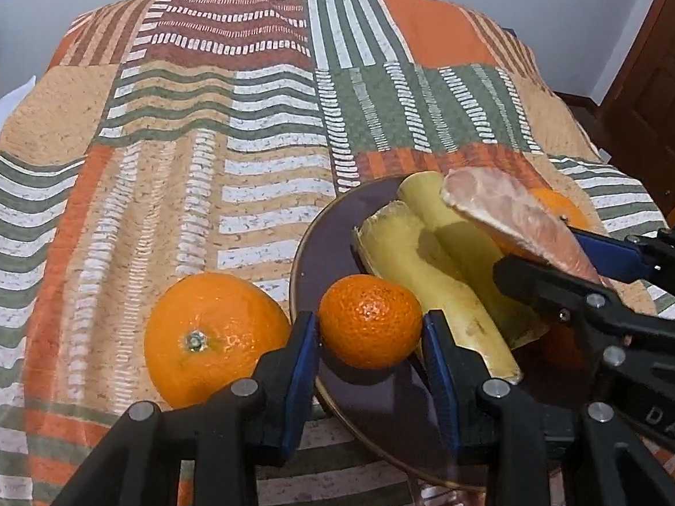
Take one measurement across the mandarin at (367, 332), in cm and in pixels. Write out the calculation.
True size ≈ 3.2 cm
Edge pixels: (364, 369), (374, 274)
Size in the image = sqrt((374 - 364)^2 + (369 - 274)^2) = 96 px
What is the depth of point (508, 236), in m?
0.120
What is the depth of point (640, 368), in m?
0.069
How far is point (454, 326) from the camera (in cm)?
13.7
